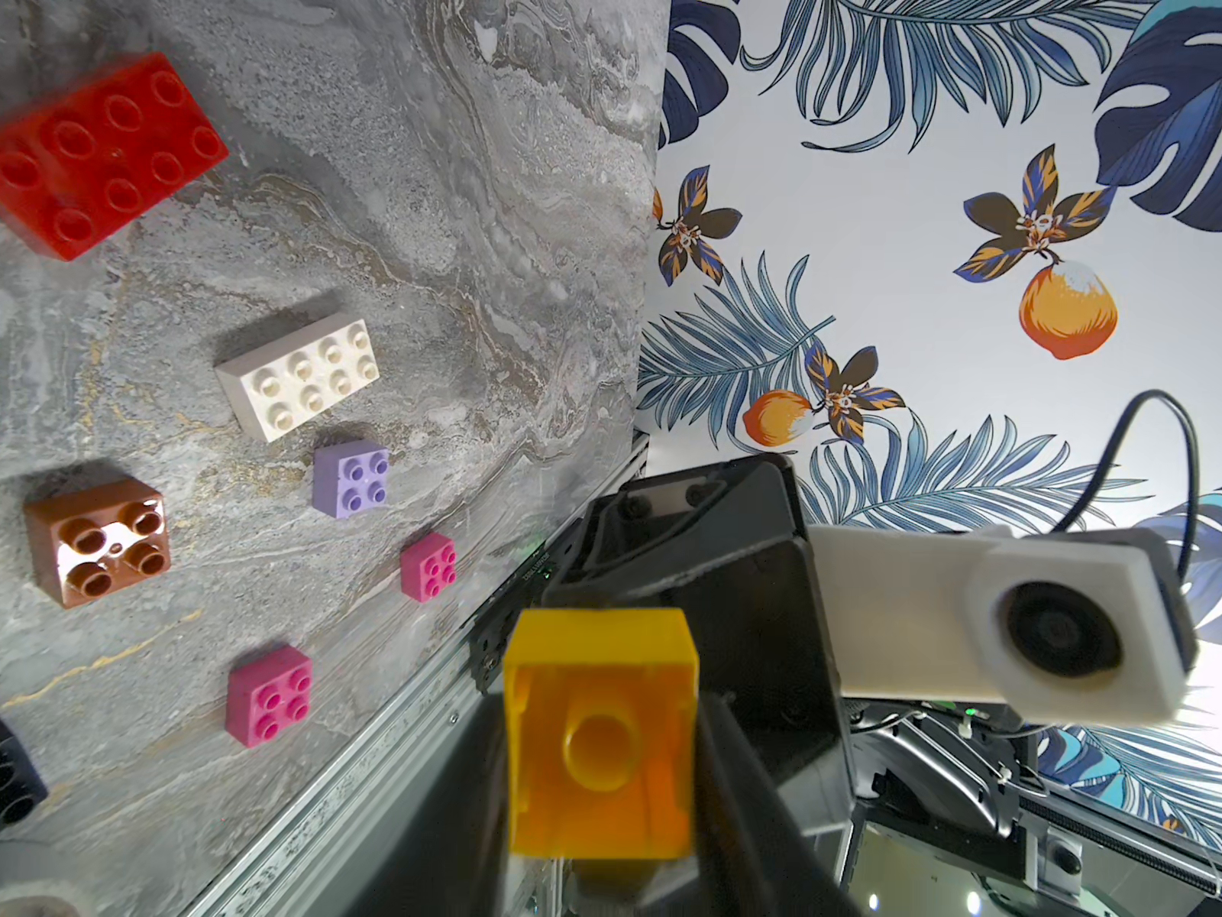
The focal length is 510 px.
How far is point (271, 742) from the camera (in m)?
0.291
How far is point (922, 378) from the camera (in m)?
0.572
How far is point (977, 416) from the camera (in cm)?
56.0
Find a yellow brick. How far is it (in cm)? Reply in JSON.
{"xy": [598, 670], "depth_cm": 8.7}
